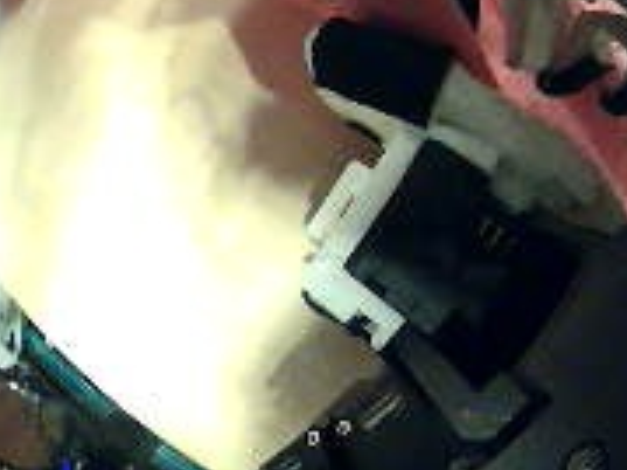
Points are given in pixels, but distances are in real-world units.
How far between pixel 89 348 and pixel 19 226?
3.44 inches

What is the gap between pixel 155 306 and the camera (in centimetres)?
8.7

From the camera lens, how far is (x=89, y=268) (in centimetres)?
8.8

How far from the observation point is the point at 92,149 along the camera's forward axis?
0.084 meters

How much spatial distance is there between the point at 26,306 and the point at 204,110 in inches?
6.29

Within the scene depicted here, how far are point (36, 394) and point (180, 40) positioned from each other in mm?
383

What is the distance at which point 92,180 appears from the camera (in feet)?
0.280

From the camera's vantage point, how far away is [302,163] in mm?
81

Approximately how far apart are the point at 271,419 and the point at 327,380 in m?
0.029

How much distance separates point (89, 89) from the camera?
0.083m

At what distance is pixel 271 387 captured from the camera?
0.085 m

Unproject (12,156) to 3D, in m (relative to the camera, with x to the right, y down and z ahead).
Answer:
(-0.170, -0.058, 0.088)

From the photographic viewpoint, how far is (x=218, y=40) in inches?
3.12

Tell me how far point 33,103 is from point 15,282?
0.112 metres

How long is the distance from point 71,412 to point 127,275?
0.238 metres

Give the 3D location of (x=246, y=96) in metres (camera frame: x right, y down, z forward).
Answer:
(-0.019, -0.045, 0.080)

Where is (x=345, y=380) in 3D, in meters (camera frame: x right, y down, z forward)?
(0.013, 0.048, 0.083)

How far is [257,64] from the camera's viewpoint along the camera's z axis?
7.9 cm
